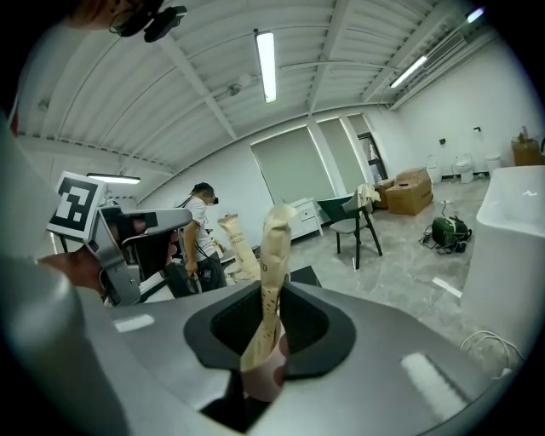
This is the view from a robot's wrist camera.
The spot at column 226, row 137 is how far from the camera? The spot at column 226, row 137 sits about 254.0 cm away.
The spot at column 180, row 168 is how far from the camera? The spot at column 180, row 168 sits about 266.1 cm away.
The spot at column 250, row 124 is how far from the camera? The spot at column 250, row 124 sits about 247.0 cm away.
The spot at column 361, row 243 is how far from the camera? The spot at column 361, row 243 sits about 154.3 cm away.
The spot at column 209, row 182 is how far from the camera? The spot at column 209, row 182 sits about 287.1 cm away.
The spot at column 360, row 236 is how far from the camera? The spot at column 360, row 236 sits about 174.8 cm away.
